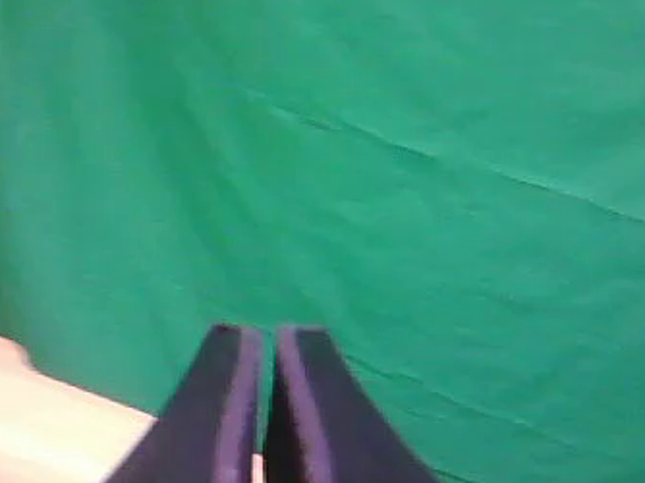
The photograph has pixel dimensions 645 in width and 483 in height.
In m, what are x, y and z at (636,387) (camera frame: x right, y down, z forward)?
(0.206, 0.095, 0.650)

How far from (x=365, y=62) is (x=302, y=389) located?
50.1cm

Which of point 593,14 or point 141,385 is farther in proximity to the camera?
point 141,385

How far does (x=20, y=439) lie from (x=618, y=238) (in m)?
0.445

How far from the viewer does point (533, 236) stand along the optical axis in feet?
2.016

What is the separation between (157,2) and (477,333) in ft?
1.013

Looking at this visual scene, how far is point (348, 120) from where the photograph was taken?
607 mm

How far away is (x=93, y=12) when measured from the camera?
2.023 feet

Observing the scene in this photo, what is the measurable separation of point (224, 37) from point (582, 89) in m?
0.221

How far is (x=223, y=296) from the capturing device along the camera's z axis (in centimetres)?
70.2

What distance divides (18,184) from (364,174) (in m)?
0.266

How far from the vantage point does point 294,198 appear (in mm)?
646

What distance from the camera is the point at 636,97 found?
0.555 meters

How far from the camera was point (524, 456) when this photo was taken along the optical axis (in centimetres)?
70.3

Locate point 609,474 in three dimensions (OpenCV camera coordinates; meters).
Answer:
(0.199, 0.162, 0.692)

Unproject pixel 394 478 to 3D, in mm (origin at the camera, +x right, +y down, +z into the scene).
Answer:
(6, 21, 85)

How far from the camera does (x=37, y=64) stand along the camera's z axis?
64.7cm

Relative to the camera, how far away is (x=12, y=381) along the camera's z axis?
762 millimetres

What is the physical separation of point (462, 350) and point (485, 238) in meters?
0.092
